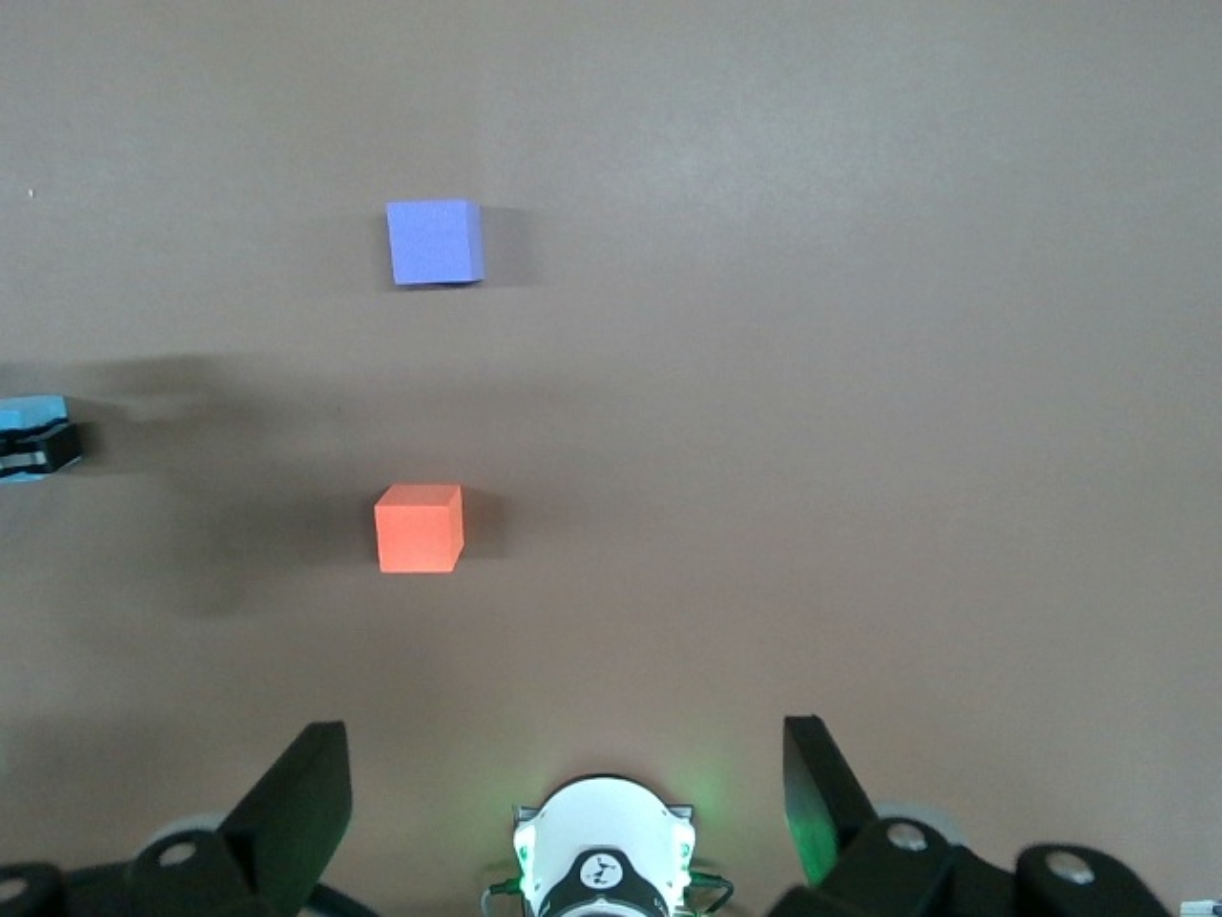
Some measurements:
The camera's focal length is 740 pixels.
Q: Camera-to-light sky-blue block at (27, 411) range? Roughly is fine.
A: approx. 60 cm
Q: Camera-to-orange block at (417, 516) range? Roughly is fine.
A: approx. 62 cm
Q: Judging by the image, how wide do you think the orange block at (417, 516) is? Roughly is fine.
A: approx. 7 cm
